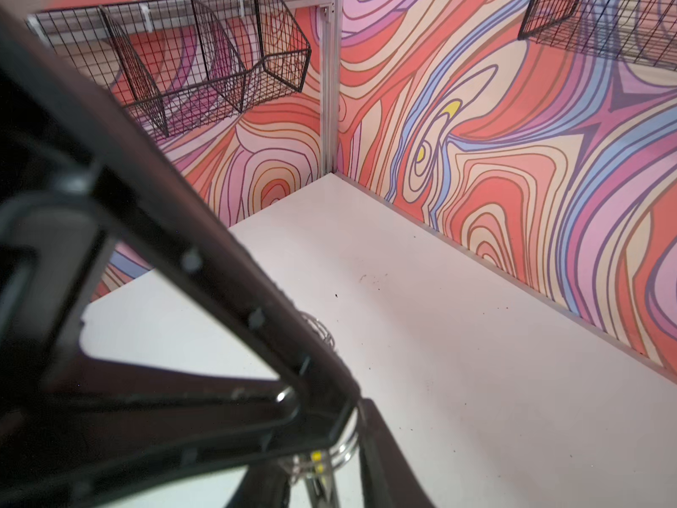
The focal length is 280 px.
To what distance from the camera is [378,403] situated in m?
0.416

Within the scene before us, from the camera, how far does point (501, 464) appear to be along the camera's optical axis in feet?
1.236

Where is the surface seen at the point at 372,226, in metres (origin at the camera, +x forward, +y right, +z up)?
(0.674, 0.077, 0.060)

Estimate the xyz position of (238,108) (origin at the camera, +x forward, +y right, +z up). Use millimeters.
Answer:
(448, -162, 219)

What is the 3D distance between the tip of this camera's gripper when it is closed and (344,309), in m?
0.427

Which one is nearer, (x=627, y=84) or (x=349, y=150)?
(x=627, y=84)

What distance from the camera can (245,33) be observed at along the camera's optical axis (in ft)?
1.661

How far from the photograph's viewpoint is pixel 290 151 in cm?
74.1

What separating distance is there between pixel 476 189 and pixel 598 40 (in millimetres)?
251

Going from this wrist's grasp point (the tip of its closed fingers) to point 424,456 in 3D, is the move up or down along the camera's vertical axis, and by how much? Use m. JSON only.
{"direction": "down", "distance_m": 0.195}

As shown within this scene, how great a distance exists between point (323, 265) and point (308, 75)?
1.406 ft

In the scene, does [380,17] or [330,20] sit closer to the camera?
[380,17]

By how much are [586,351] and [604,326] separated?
0.277 ft

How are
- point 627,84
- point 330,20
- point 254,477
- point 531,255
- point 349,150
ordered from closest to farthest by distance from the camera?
1. point 254,477
2. point 627,84
3. point 531,255
4. point 330,20
5. point 349,150

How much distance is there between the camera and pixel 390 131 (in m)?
0.672

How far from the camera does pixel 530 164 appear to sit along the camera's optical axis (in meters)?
0.507

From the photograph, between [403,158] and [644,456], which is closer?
[644,456]

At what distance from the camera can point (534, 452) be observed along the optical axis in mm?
388

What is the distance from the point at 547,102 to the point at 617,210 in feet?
0.605

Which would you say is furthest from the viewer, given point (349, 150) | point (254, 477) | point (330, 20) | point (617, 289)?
point (349, 150)

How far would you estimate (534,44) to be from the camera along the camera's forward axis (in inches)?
17.19

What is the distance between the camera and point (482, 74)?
0.498 m

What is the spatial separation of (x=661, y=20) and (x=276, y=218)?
2.112ft

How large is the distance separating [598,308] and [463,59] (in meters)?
0.471

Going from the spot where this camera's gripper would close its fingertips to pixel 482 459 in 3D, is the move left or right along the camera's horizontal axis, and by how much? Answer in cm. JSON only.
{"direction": "right", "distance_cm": 19.1}

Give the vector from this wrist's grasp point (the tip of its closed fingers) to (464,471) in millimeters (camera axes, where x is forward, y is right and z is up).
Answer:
(274, 165, -207)

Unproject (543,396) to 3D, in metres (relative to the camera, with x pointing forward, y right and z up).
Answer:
(0.436, 0.300, -0.195)
